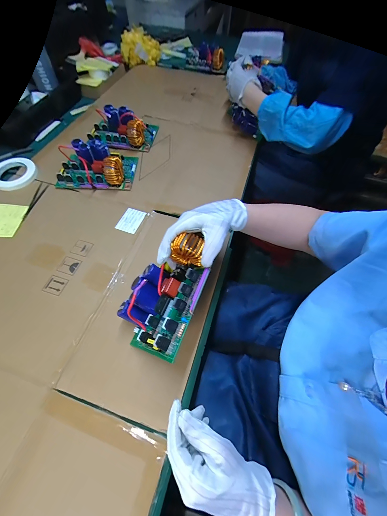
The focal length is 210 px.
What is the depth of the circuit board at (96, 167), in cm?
56.1
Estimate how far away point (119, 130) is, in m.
0.617
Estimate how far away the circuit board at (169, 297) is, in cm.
35.3
